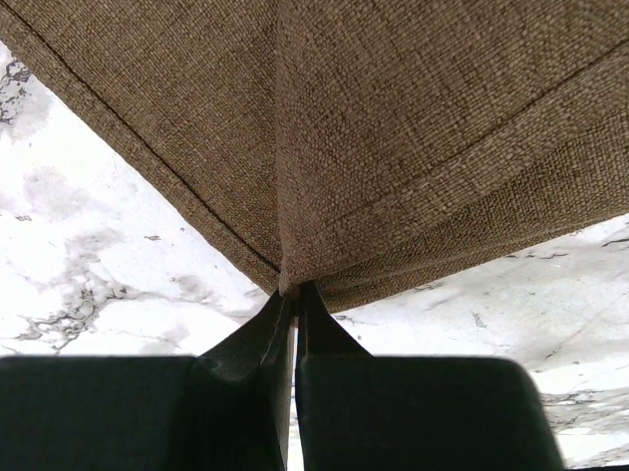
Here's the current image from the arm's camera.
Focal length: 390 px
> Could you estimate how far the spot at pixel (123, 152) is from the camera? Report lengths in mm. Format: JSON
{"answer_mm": 117}
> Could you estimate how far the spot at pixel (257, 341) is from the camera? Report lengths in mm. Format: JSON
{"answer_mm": 87}
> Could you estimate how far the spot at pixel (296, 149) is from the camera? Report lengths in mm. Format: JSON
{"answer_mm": 94}
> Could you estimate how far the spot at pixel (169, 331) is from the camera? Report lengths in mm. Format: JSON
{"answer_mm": 190}
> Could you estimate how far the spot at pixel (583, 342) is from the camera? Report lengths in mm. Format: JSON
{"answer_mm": 151}
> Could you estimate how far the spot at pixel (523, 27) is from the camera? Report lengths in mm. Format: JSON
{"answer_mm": 74}
